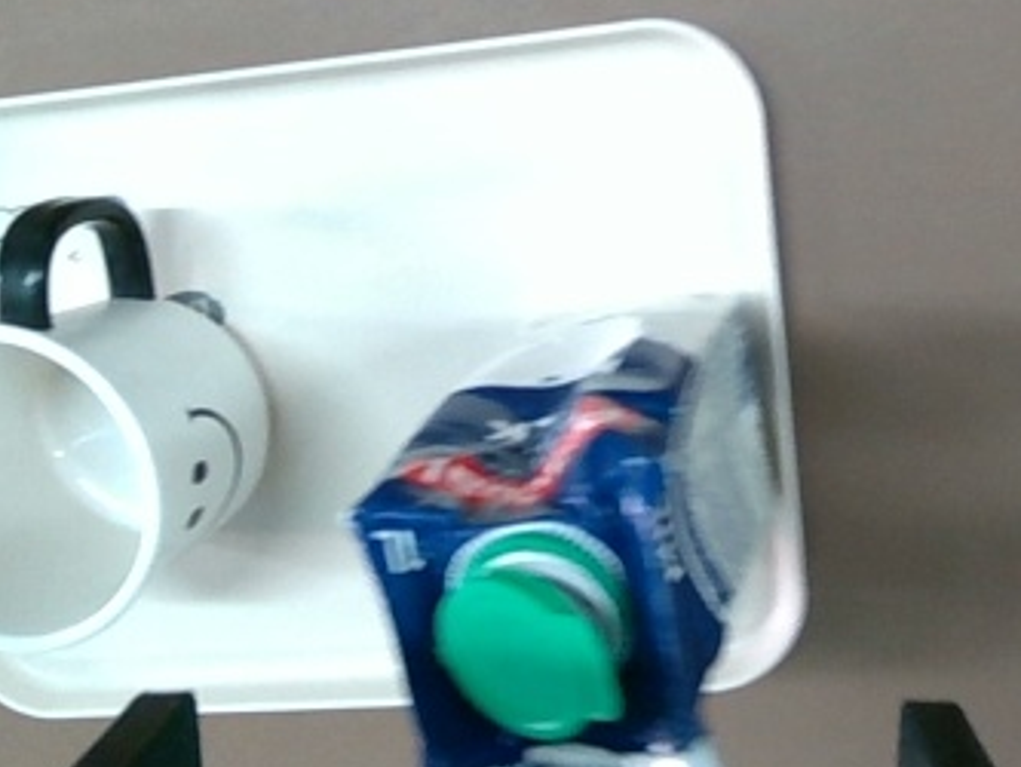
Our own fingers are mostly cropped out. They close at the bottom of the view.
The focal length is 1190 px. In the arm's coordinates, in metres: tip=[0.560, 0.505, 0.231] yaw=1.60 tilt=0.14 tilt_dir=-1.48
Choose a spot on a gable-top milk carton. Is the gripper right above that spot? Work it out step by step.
Gable-top milk carton: pixel (556, 602)
Spot straight below the gripper: (595, 645)
Gap right in the picture: about -0.007 m
Gap up in the picture: about 0.006 m
Picture right, in the arm's axes = (cos(yaw), sin(yaw)) = (cos(1.60), sin(1.60)) = (-0.029, 1.000)
Picture up, in the arm's axes = (-sin(yaw), cos(yaw)) = (-1.000, -0.029)
Move = gap right * picture right + gap up * picture up = -0.007 * (-0.029, 1.000) + 0.006 * (-1.000, -0.029) = (-0.006, -0.007) m
Target = tip + move = (0.560, 0.505) + (-0.006, -0.007) = (0.554, 0.498) m
Length of the move = sqrt((-0.006)^2 + (-0.007)^2) = 0.009 m
Lined up (within 0.02 m)? 0.009 < 0.02, so yes
